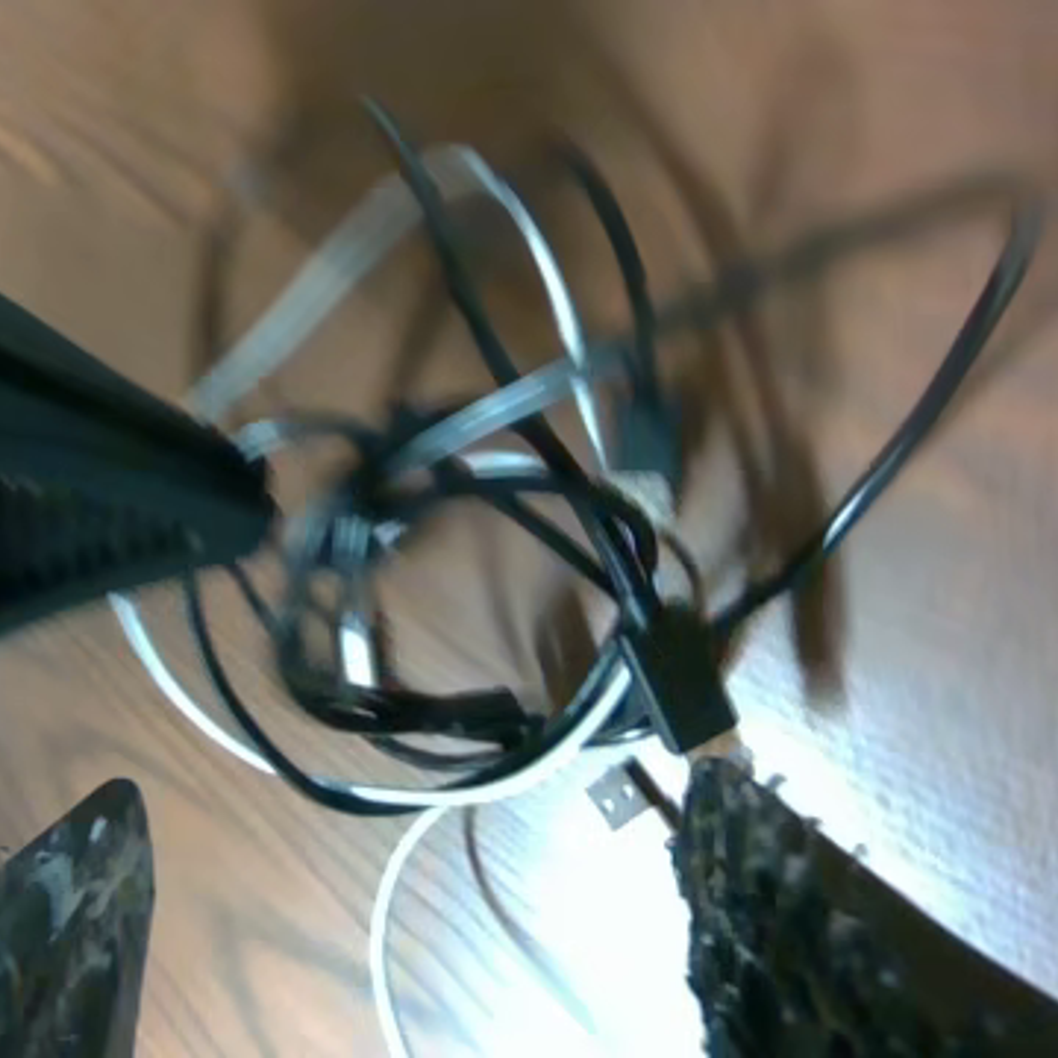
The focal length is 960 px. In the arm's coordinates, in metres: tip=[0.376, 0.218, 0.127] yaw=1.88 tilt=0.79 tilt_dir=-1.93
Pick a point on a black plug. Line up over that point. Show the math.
Black plug: pixel (677, 689)
Going straight down, the gripper lands at: (800, 703)
Gap right in the picture ≈ -0.011 m
Gap up in the picture ≈ 0.007 m
Picture right, in the arm's axes = (cos(yaw), sin(yaw)) = (cos(1.88), sin(1.88)) = (-0.304, 0.953)
Picture up, in the arm's axes = (-sin(yaw), cos(yaw)) = (-0.953, -0.304)
Move = gap right * picture right + gap up * picture up = -0.011 * (-0.304, 0.953) + 0.007 * (-0.953, -0.304) = (-0.003, -0.013) m
New position = tip + move = (0.376, 0.218) + (-0.003, -0.013) = (0.373, 0.205) m
Distance to move = sqrt((-0.003)^2 + (-0.013)^2) = 0.013 m
Lined up before moving (within 0.02 m)? 0.013 < 0.02, so yes
